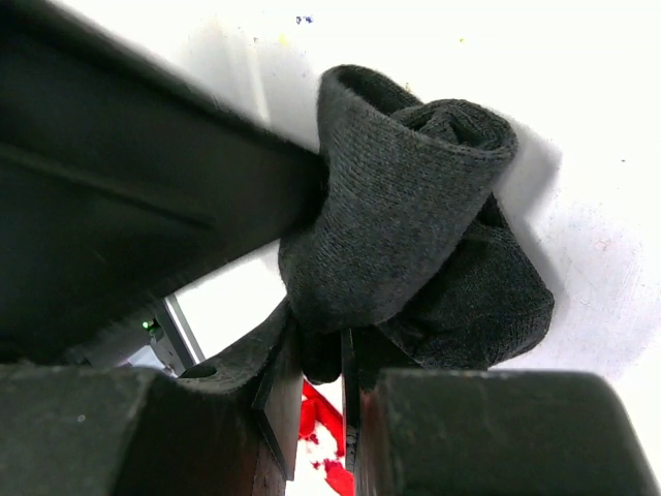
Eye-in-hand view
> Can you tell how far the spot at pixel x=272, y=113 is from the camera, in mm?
Approximately 138 mm.
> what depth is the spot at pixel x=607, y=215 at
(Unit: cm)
The spot at pixel x=607, y=215 sits about 8.8 cm away.
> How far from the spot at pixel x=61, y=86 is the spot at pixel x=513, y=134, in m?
It comes to 0.085 m.
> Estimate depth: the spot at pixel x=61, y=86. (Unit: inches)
It's roughly 2.6 in from the lens.
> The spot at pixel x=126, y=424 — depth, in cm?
It's 3.2 cm away.
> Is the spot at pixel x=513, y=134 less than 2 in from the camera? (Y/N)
N
